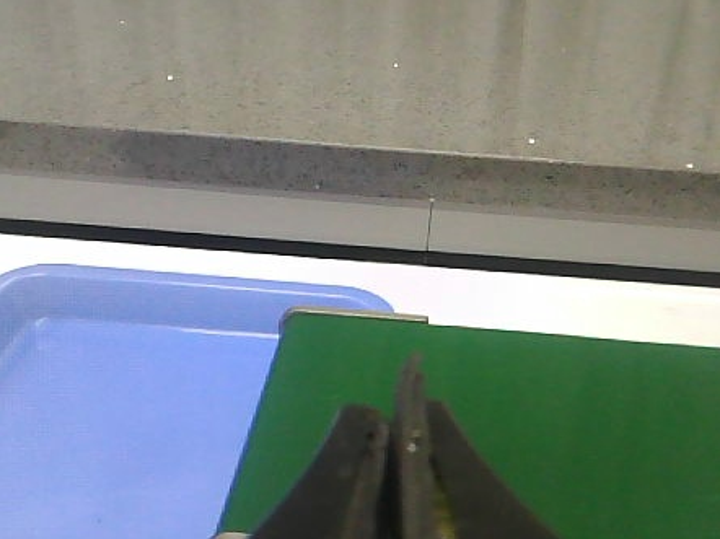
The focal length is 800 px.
Depth of the light-blue plastic tray located at column 48, row 469 from the viewer? Use metres. Just the number.
0.425

What distance separates the point at column 241, row 430 from the camera? Use metres. Just the number.
0.453

quick q: the point at column 412, row 420 farther from cam than the point at column 575, row 131? (yes/no)
No

Report the depth value at the point at column 98, row 468. Use metres. Just the number.
0.427

Find the distance between the point at column 122, row 124 and the camera. Use metres. Just the number.
0.586

